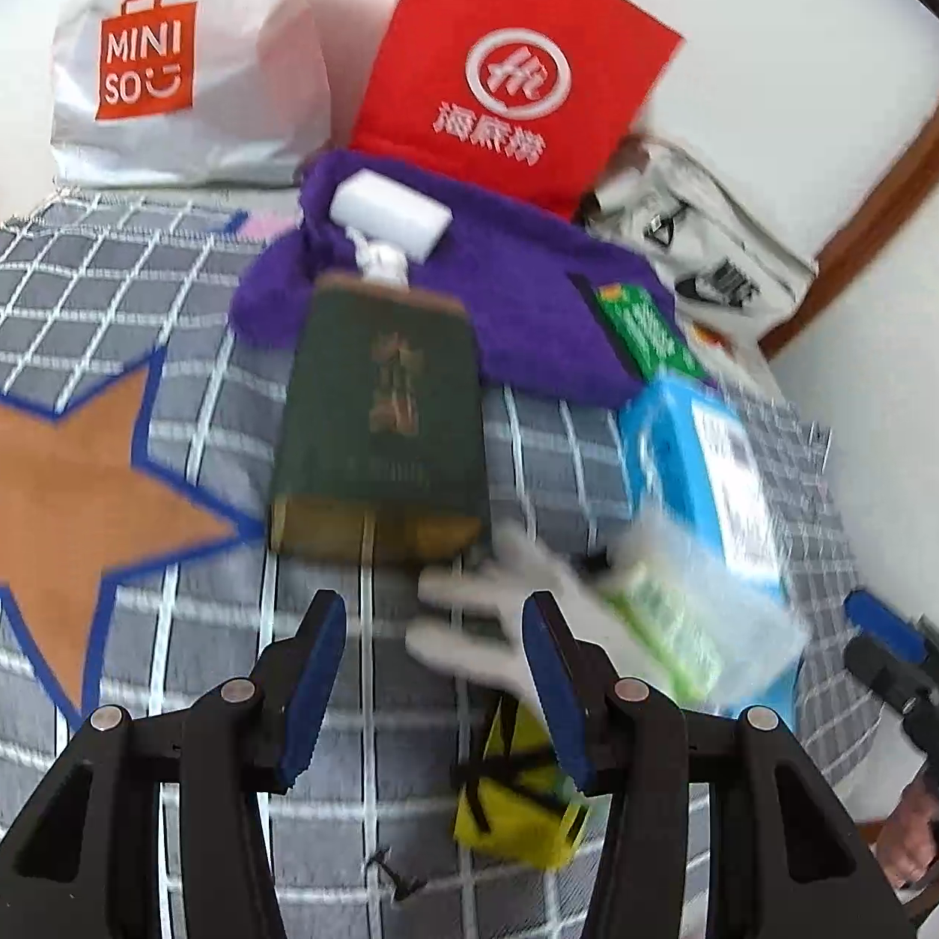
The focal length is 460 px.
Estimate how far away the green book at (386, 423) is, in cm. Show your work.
True span ~ 7.6 cm
Endpoints: (283, 412), (483, 435)
Span in pixels = sqrt((483 - 283)**2 + (435 - 412)**2) = 201 px
Distance = focal length * true span / span in pixels = 460 * 7.6 / 201 = 17.4 cm
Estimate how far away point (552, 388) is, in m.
0.276
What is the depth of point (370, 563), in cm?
19.9
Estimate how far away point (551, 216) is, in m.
0.372
